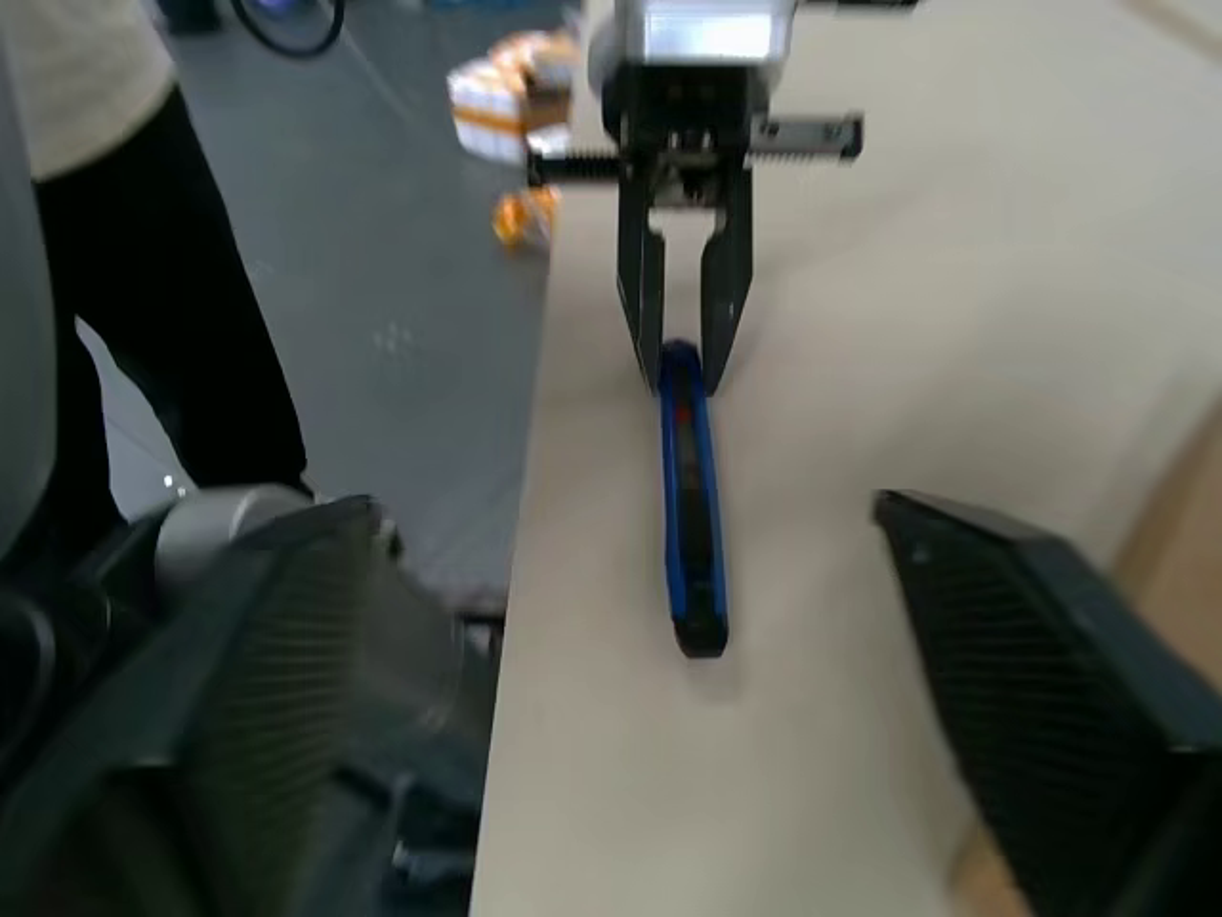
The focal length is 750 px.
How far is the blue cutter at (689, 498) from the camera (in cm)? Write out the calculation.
Actual size ≈ 1.4 cm
Opposite edges: (665, 501), (717, 496)
Size in pixels = √((717 - 665)² + (501 - 496)²) = 52 px
Distance = focal length × actual size / size in pixels = 750 × 1.4 / 52 = 20.2 cm
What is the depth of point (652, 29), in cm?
19.6
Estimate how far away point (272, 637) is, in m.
0.067
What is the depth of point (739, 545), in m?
0.215
